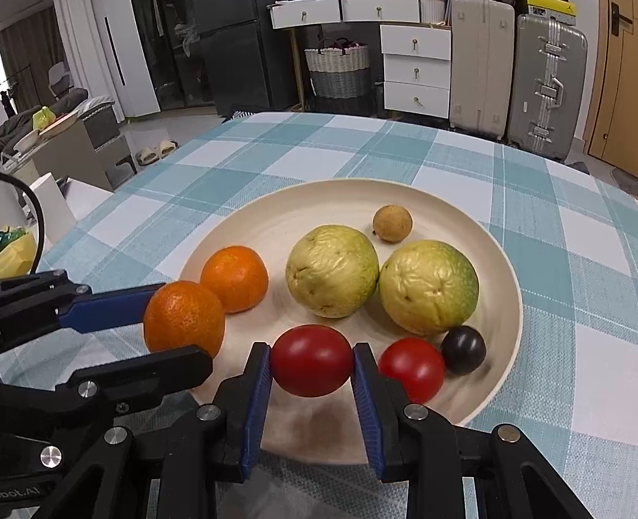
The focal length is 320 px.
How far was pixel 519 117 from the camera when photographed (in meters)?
1.28

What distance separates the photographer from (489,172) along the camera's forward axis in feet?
1.02

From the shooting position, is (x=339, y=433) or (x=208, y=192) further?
(x=208, y=192)

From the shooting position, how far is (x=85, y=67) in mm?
2190

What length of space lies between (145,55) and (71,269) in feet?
10.19

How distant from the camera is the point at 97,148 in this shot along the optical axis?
132.1 centimetres

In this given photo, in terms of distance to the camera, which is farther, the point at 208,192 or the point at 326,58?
the point at 326,58

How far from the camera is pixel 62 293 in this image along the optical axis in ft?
0.37

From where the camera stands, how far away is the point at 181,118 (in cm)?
256.5

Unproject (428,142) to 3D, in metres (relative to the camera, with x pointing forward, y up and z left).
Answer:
(0.376, 0.155, -0.145)

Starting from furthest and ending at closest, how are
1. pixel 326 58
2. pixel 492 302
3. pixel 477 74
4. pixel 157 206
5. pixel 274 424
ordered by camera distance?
pixel 326 58, pixel 477 74, pixel 157 206, pixel 492 302, pixel 274 424

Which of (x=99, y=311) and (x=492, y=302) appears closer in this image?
(x=99, y=311)

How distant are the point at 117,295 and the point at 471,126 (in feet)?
5.98

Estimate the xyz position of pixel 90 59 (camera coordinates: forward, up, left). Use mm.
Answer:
(2184, 2226, 2434)

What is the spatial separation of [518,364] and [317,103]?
6.541ft

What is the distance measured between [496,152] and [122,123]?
3968mm

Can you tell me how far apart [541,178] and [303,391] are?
14.45 inches

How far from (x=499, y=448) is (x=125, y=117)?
4.09 meters

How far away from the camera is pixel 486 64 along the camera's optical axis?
3.944 feet

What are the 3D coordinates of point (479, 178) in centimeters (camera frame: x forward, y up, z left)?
(30.3, 9.0, -17.5)

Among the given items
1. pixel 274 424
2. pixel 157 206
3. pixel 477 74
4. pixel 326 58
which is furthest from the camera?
pixel 326 58

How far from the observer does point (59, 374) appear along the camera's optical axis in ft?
0.55

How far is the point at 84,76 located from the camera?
7.354ft
